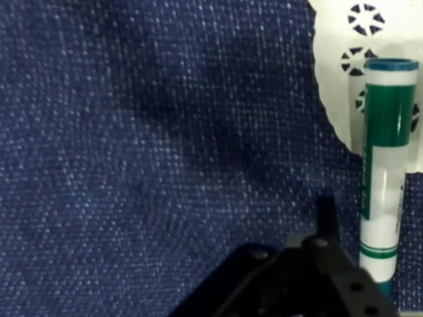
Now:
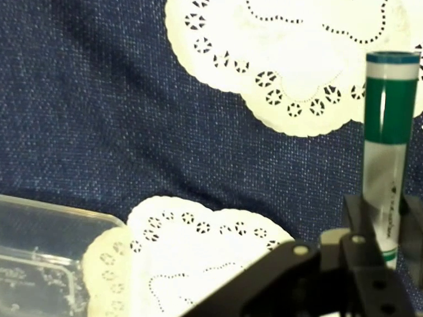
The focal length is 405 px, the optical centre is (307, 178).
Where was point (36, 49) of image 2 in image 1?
[88, 141]
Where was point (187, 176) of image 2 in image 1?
hidden
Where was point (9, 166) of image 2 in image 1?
[61, 315]
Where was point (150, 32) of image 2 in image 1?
[277, 90]
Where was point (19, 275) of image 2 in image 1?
out of view
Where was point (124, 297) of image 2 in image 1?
out of view
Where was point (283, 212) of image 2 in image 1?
out of view
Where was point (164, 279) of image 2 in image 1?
out of view
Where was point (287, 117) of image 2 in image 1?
out of view
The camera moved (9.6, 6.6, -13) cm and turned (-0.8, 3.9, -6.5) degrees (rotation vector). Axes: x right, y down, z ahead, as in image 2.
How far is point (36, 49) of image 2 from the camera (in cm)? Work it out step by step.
Same point in image 1: (88, 141)
Lens distortion: small
Without the rotation = (88, 141) rotated by (0.8, -3.9, 6.5) degrees = (57, 106)
Parallax in y = 106 - 49 = 57 px
Pixels from centre = 106 - 178 = -72 px
Depth = (focal length * move down - pixels from centre * move ahead) / parallax = (405 * 6.6 - (-72) * (-13)) / 57 = (2673 - 936) / 57 = 1737 / 57 = 30.5 cm
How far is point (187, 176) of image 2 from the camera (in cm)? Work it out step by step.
Same point in image 1: hidden, so can't triangulate
Depth ~ 34.1 cm
